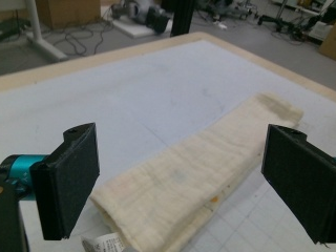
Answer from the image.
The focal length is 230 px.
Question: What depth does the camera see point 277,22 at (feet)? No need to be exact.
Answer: 10 ft

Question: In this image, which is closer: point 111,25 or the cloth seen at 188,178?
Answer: the cloth seen at 188,178

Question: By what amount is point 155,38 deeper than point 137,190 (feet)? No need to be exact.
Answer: 7 ft

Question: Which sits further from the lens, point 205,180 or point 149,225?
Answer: point 205,180

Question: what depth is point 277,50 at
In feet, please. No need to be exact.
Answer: 8 ft

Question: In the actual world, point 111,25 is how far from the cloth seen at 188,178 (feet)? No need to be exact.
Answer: 8 ft

